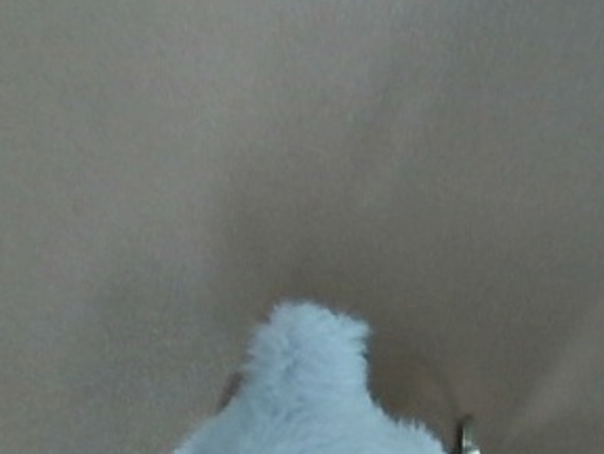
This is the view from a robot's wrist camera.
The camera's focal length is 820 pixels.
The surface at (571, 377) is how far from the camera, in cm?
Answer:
18.0 centimeters
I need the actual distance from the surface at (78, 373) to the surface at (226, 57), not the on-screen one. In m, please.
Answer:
0.080 meters
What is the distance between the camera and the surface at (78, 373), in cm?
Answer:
19.1 centimeters
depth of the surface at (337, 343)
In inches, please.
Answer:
6.6 inches
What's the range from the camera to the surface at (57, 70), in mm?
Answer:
180 millimeters
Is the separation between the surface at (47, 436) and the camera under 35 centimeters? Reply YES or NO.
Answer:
YES
